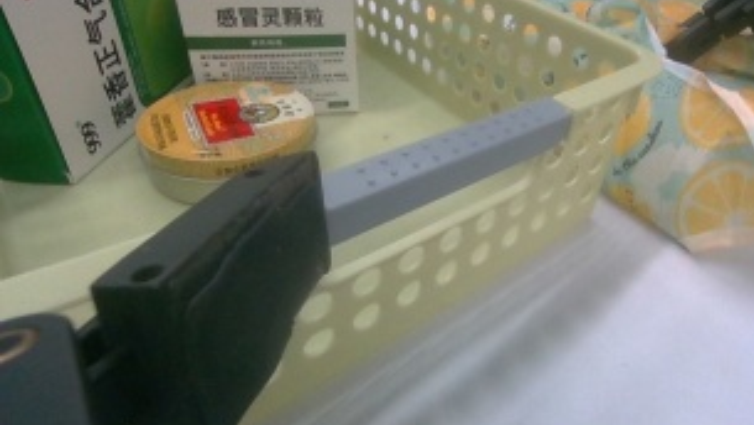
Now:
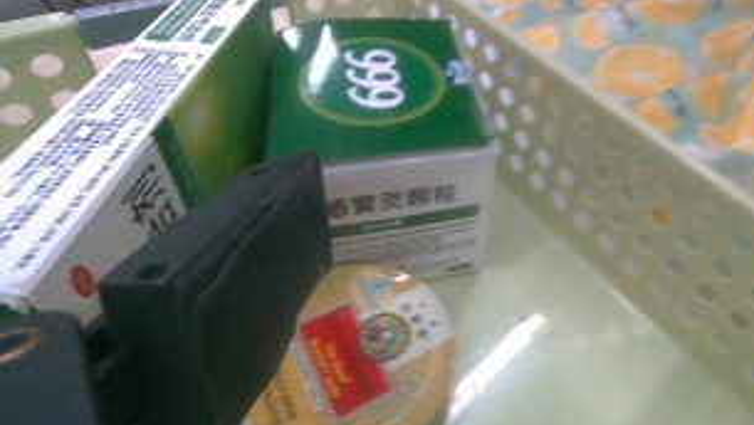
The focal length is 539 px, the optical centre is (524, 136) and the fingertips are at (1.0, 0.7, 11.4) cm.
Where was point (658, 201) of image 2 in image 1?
[482, 27]
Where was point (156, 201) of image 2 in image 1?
out of view
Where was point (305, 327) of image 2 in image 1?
[197, 105]
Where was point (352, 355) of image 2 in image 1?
[230, 119]
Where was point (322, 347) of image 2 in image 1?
[208, 114]
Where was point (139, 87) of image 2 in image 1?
out of view
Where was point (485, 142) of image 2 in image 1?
out of view
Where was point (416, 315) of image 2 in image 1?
[287, 105]
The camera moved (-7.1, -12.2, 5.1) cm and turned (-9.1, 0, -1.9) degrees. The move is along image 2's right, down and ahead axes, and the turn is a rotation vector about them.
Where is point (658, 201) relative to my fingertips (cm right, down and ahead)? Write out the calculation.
Same point in image 1: (482, 27)
Lens distortion: small
With the camera's turn undone = (482, 27) rotated by (9.1, 0, 1.9) degrees = (485, -67)
Disparity in y = -67 − 201 = -268 px
Pixels from centre = -67 − 136 = -203 px
Depth = (focal length × move down − pixels from centre × move ahead) ÷ disparity = (539 × (-12.2) − (-203) × 5.1) ÷ (-268) = (-6575.8 − (-1035.3)) ÷ (-268) = -5540.5 ÷ (-268) = 20.7 cm
Right of the camera = (x − centre x) × depth ÷ focal length = (658 − 524) × 20.7 ÷ 539 = 5.1 cm
Down from the camera = (y − centre y) × depth ÷ focal length = (201 − 136) × 20.7 ÷ 539 = 2.5 cm
From the fingertips = (right, down, depth) − fingertips = (5.1, 2.5, 20.7) − (1.0, 0.7, 11.4) = (4.1, 1.8, 9.3) cm
Between the fingers? no
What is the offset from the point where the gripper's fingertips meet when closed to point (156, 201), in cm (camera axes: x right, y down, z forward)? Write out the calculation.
Same point in image 1: out of view, so can't triangulate
Depth by eye ≈ 15.1 cm
Right of the camera = (x − centre x) × depth ÷ focal length = (156 − 524) × 15.1 ÷ 539 = -10.3 cm
Down from the camera = (y − centre y) × depth ÷ focal length = (201 − 136) × 15.1 ÷ 539 = 1.8 cm
From the fingertips = (right, down, depth) − fingertips = (-10.3, 1.8, 15.1) − (1.0, 0.7, 11.4) = (-11.3, 1.1, 3.7) cm
Between the fingers? no
